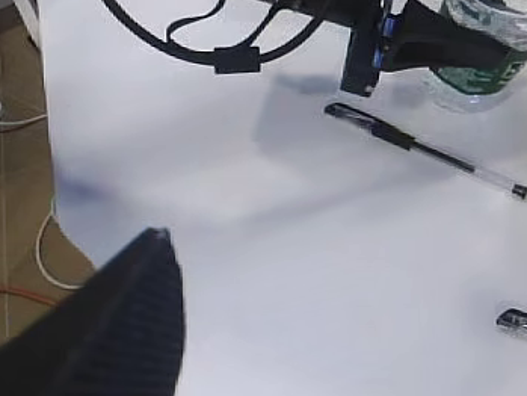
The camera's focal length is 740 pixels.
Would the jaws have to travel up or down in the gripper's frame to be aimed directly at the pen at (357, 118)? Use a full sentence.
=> To aim directly at the pen at (357, 118), the end effector must shift, in its own frame, down.
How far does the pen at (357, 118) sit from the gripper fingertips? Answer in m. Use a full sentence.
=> Distance from the claw tips to the pen at (357, 118) is estimated at 0.409 meters.
